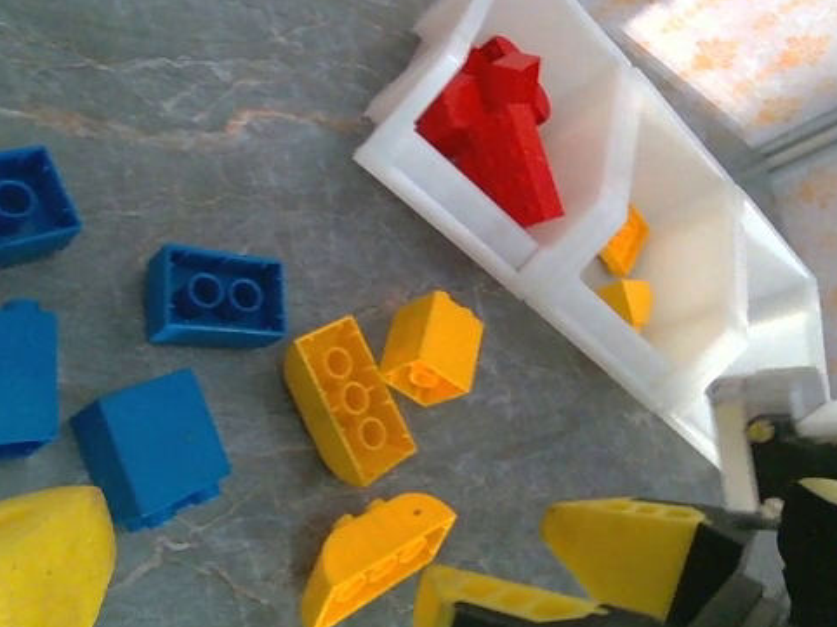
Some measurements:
Moving the blue brick @ (7, 211) toward the curved yellow brick @ (374, 549): is that a move to the left or to the right in this view?
right

Which direction on screen, down or up, brings the blue brick @ (7, 211) to the curved yellow brick @ (374, 549)?
down

